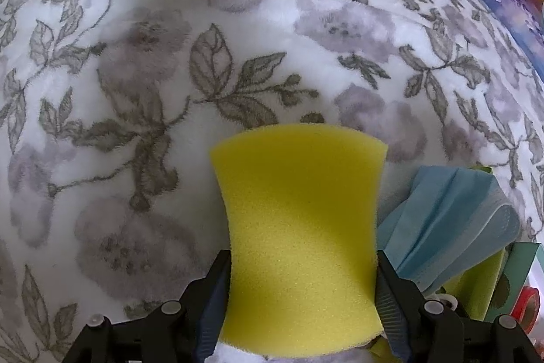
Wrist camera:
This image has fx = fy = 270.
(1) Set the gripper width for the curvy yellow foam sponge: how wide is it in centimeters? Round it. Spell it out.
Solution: six centimetres
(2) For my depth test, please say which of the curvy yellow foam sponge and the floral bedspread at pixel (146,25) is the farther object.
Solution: the floral bedspread
